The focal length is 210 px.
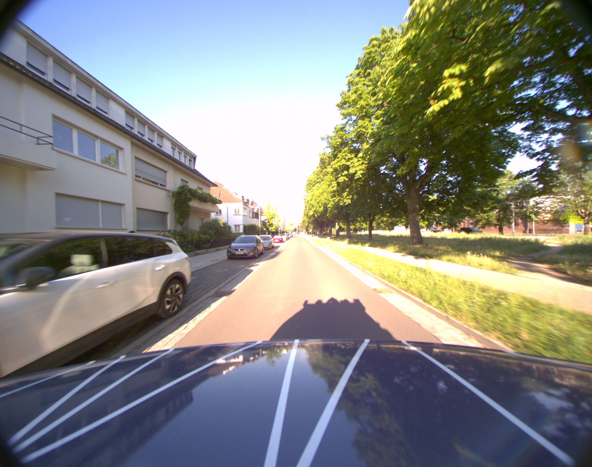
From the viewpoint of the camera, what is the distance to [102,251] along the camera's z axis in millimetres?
2861

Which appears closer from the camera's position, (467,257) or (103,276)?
(103,276)

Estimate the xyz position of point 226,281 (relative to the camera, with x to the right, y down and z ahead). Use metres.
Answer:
(-2.54, 1.64, 7.45)

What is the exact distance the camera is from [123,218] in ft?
37.5

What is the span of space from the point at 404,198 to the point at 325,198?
14.7 meters

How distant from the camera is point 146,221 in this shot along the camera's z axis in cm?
1352

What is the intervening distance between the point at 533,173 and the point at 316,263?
9.60 meters

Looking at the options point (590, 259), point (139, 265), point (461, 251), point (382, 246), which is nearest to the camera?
point (139, 265)

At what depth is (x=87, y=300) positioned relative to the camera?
2433 mm

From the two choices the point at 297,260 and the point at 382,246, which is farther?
the point at 382,246

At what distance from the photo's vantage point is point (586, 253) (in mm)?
7829

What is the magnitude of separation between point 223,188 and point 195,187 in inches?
768

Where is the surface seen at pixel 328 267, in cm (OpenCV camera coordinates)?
(127, 131, 857)

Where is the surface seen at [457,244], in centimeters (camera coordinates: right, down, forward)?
(935, 51, 1210)

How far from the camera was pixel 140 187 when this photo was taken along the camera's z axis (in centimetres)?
1287

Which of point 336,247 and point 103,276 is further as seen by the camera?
point 336,247

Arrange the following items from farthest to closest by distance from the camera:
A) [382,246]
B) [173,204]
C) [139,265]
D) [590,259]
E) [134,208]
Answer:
[173,204] > [382,246] > [134,208] > [590,259] > [139,265]

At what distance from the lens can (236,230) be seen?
122ft

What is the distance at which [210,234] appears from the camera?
1687cm

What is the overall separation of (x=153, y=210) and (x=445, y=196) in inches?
805

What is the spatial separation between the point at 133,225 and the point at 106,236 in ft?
6.55

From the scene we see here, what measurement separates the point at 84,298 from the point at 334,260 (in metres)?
8.95

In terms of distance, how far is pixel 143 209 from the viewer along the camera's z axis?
13078 mm
